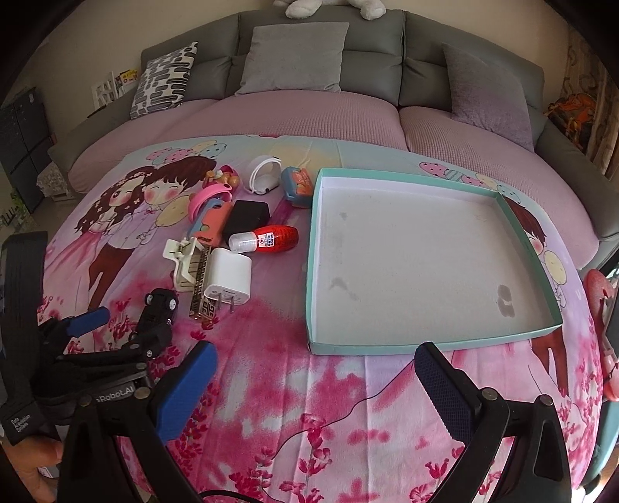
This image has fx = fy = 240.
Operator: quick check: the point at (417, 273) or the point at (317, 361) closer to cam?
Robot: the point at (317, 361)
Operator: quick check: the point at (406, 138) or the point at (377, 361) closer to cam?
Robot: the point at (377, 361)
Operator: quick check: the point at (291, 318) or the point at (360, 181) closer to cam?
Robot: the point at (291, 318)
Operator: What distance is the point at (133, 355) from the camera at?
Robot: 148 mm
